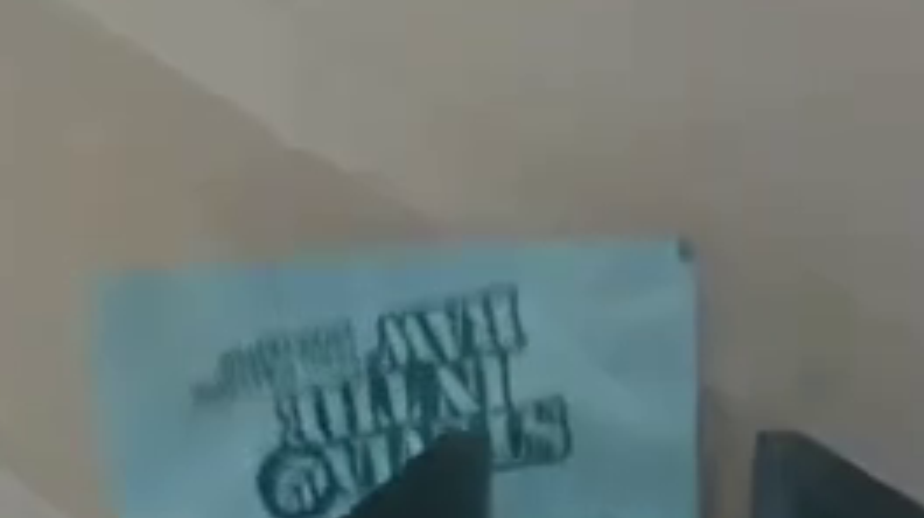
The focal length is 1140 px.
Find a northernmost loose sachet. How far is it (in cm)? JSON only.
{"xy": [404, 414], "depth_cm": 11.7}
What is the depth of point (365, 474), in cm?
11.7
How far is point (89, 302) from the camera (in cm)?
12.4
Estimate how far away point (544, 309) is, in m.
0.115
